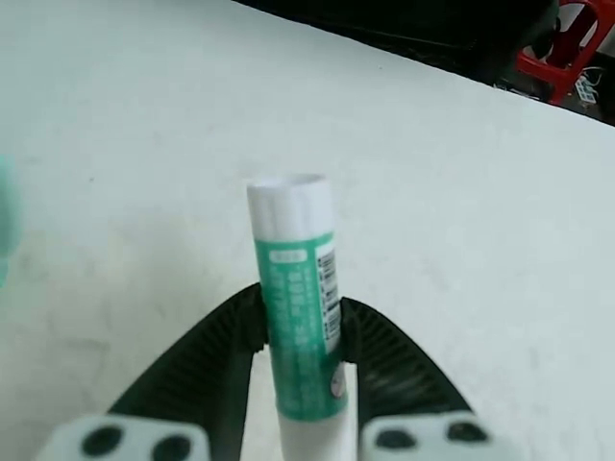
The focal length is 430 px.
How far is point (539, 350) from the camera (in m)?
0.227
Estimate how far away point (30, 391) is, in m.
0.168
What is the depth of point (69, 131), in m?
0.244
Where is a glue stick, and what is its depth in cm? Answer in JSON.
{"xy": [291, 208], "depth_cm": 11.3}
